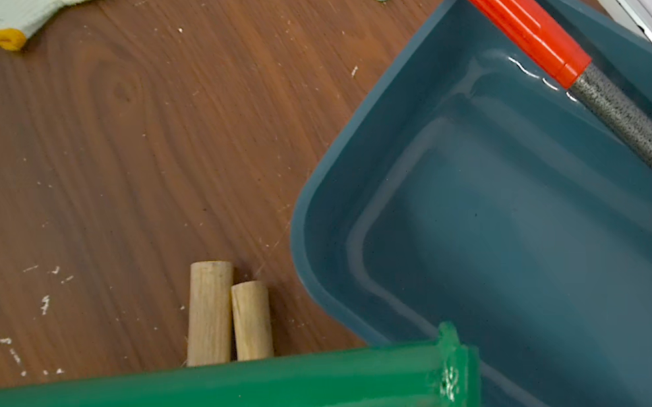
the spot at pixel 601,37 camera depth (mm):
261
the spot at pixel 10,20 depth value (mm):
431
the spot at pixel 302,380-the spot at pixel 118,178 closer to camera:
spot at pixel 302,380
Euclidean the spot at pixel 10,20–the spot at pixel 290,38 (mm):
208
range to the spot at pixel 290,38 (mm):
398
